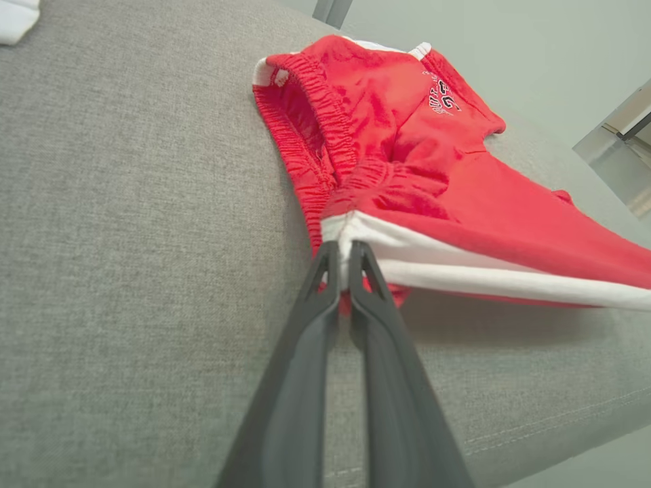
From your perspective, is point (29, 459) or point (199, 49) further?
point (199, 49)

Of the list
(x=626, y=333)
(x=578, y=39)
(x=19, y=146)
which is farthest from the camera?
(x=578, y=39)

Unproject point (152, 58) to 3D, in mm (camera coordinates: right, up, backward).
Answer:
(-106, 114, -199)

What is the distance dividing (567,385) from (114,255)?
28.2cm

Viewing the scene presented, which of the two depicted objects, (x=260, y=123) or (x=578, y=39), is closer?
(x=260, y=123)

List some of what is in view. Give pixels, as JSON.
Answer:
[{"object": "shorts", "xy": [443, 193]}]

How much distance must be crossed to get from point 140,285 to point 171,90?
12.1 centimetres

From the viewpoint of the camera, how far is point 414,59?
0.340m

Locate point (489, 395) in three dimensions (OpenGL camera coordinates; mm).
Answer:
(95, -87, -188)

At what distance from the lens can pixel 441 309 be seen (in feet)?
0.640

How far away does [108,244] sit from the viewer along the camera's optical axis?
0.442 ft

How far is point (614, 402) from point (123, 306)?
1.085 ft

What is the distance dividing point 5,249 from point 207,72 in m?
0.154

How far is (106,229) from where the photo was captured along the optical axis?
13.7cm

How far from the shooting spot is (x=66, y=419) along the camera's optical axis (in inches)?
4.28

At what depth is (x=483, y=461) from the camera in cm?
17.9

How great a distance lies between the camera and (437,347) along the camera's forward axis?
0.182 meters

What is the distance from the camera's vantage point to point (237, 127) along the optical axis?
0.197 m
